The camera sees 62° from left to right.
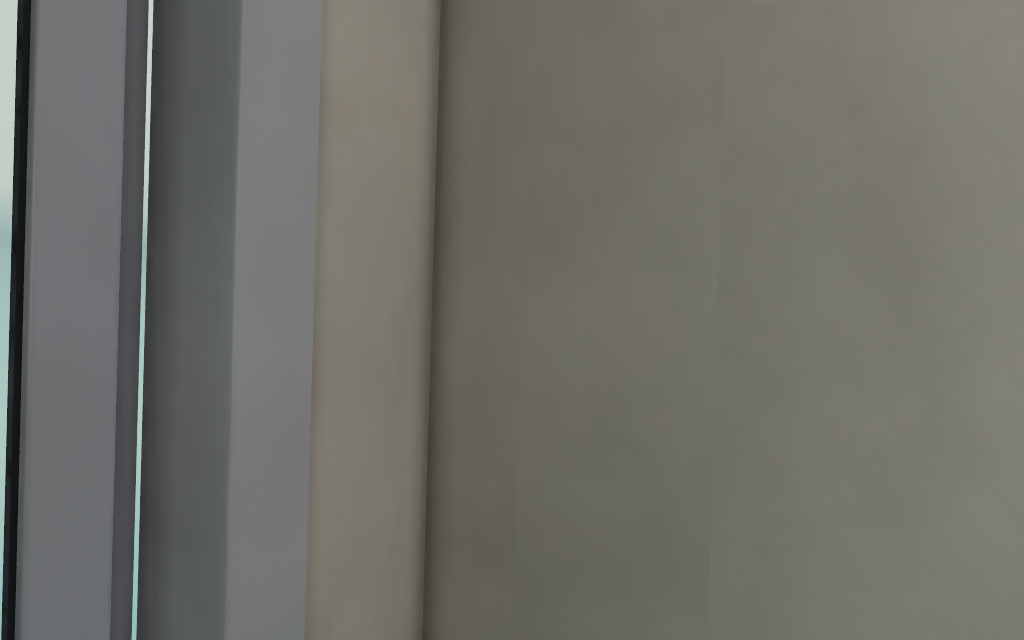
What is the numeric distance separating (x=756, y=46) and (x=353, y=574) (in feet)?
2.213

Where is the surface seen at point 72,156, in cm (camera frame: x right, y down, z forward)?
(-34.6, -12.9, 66.6)

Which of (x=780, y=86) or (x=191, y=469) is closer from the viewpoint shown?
(x=191, y=469)

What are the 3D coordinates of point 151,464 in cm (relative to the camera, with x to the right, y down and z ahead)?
(-31.9, 12.8, 74.9)

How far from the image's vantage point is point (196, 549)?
2.367 ft

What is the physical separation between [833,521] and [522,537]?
0.332 m

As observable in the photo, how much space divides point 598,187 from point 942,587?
0.502 meters

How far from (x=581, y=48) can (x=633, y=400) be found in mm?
383

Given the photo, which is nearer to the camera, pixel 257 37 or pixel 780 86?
pixel 257 37

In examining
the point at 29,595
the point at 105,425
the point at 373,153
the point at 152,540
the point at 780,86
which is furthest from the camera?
the point at 373,153

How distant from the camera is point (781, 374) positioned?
0.816m

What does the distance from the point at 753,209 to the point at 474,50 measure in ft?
1.240

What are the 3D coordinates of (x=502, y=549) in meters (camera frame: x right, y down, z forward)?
(-0.011, 0.260, 0.957)

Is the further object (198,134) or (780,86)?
(780,86)

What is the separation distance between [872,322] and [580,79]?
1.291ft

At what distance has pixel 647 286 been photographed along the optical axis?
2.887 ft

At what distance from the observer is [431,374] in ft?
3.295

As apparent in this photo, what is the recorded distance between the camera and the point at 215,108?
0.715 m

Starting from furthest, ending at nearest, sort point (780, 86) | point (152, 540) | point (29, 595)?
point (780, 86) → point (152, 540) → point (29, 595)

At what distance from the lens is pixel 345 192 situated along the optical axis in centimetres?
85.8

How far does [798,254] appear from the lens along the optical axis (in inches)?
31.87

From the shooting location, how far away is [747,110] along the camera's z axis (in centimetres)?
83.3

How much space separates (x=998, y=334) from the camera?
73.1 cm
